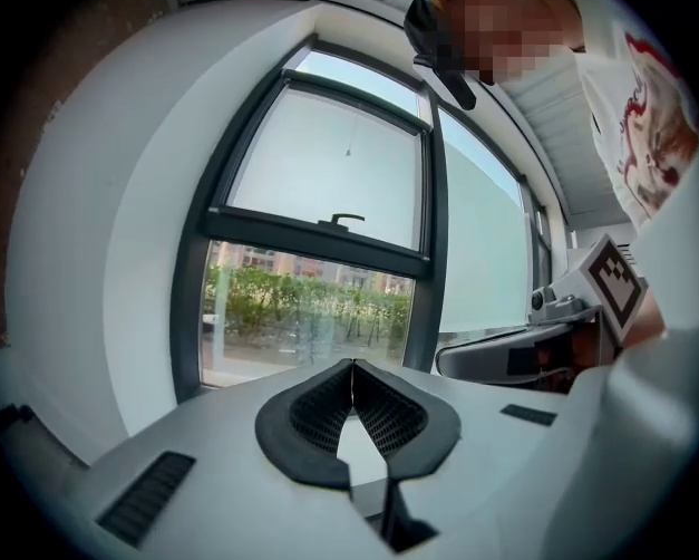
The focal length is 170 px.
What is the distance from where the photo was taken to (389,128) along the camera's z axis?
0.709m

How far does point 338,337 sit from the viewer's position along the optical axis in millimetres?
678

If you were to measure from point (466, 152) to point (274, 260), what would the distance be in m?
1.584

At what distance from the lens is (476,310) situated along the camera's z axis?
3.043 feet

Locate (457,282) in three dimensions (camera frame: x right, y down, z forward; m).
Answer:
(0.617, 0.018, 0.860)

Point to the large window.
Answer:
[327, 215]

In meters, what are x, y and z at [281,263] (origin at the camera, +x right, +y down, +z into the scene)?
(-0.256, -0.060, 0.607)

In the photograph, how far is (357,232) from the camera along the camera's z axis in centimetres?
63.7

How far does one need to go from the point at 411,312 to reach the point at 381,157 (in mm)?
755

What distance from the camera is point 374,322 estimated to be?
726mm

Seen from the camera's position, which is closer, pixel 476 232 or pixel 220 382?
pixel 220 382

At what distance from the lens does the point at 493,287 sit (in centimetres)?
99.7

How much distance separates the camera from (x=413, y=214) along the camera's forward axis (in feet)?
2.397

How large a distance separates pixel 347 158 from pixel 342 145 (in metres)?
0.076

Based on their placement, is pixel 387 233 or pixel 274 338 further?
pixel 387 233

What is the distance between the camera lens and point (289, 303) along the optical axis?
61.8 cm

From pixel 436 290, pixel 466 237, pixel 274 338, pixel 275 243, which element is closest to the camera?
pixel 275 243

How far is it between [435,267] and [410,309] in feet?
0.752
